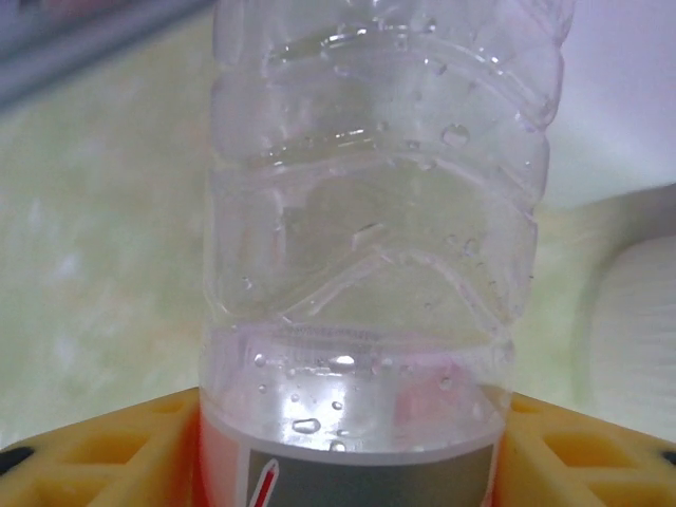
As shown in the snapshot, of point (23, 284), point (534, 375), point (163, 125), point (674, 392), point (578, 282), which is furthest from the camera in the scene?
point (578, 282)

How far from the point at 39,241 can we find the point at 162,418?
176mm

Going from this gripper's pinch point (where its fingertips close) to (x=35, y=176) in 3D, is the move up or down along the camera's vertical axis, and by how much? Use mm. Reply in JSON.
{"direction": "up", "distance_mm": 68}

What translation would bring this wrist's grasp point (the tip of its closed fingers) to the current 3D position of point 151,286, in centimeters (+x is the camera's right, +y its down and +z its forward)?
(-9.9, -1.2, 12.3)

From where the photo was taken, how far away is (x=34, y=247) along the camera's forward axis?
200 millimetres

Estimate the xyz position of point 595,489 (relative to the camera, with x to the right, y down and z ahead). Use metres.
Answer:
(0.035, 0.032, 0.056)

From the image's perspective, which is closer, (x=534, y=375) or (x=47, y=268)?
(x=47, y=268)

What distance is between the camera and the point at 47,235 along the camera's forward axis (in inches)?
7.99

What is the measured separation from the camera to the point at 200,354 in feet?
0.721

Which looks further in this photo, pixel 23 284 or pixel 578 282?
pixel 578 282

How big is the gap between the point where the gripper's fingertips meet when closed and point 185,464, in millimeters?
37

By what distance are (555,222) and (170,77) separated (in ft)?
0.987

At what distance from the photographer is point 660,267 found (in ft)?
0.970

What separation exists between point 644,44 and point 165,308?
1.076ft

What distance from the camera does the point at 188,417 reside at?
75mm

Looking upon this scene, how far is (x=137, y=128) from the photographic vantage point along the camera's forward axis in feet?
0.741

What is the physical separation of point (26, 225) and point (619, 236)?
43.5 centimetres

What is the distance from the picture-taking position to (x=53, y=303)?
20.0cm

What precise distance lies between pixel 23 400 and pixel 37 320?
0.037 m

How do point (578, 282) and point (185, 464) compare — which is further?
point (578, 282)

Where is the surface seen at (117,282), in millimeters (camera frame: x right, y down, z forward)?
(-113, 15, 212)

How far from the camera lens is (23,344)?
194mm

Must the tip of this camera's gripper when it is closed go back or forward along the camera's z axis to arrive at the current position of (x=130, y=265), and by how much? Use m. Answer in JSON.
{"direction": "forward", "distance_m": 0.120}

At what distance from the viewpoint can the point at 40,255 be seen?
201 mm

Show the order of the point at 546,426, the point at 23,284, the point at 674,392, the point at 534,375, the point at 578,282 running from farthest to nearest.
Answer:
the point at 578,282
the point at 534,375
the point at 674,392
the point at 23,284
the point at 546,426

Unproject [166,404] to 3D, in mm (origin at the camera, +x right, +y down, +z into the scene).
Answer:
(-34, 30, 81)

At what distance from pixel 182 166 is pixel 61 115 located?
0.063 m
